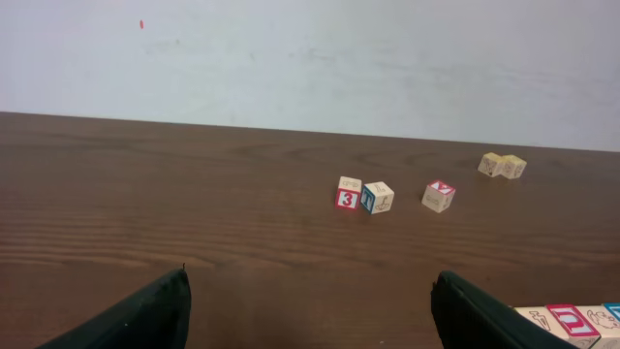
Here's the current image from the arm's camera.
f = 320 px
Operator: Tell me how wide the block at (438, 197) is.
(1) 2.2 centimeters
(2) 3.9 centimeters
Robot: (2)
Operator: Give me the depth of the block at (438, 197).
(1) 19.4 centimeters
(2) 93.3 centimeters
(3) 8.8 centimeters
(4) 42.5 centimeters
Robot: (4)
